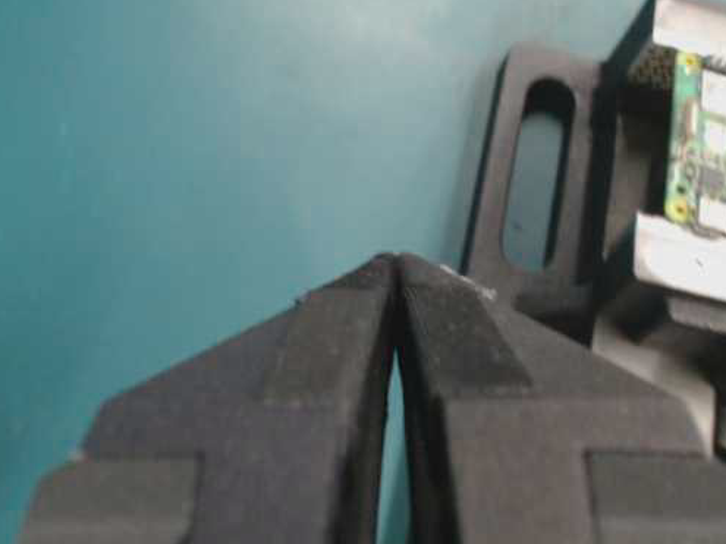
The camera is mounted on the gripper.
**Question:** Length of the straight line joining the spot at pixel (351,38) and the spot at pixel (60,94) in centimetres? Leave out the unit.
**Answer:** 9.7

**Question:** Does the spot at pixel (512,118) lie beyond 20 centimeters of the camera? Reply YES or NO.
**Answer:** YES

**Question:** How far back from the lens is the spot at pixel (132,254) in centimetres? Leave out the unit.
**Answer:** 26.9

